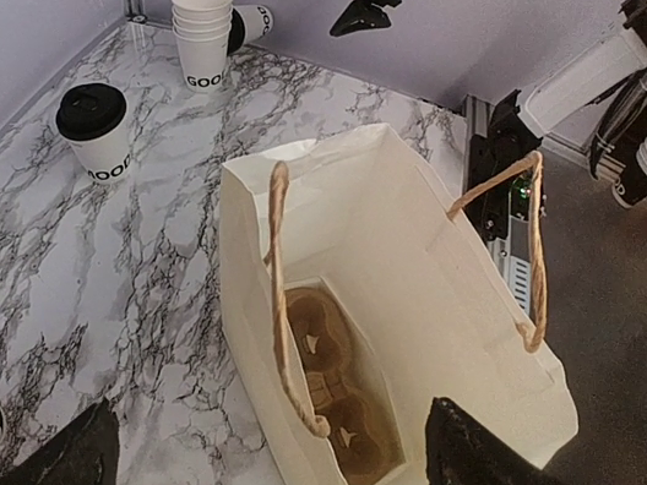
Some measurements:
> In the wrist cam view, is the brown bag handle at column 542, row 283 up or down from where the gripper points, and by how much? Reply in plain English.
I'd say 0.7 in up.
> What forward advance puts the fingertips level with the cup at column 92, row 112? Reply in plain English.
It's 15.3 in.
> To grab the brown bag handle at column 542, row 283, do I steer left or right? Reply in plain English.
For the brown bag handle at column 542, row 283, it's right.
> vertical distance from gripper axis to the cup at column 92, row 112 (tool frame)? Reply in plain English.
Looks like 0.4 in up.
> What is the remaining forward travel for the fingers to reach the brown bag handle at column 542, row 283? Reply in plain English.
1.3 in along the approach axis.
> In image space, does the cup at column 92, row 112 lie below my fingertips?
No.
